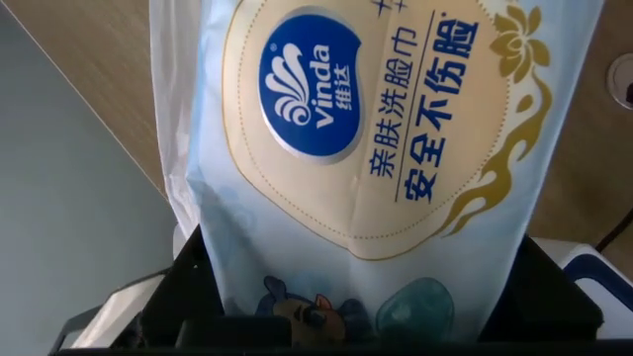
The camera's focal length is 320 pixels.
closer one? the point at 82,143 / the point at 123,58 point at 123,58
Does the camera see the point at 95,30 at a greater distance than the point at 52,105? Nope
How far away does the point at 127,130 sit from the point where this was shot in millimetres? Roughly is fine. 286
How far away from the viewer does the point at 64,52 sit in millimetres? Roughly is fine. 295
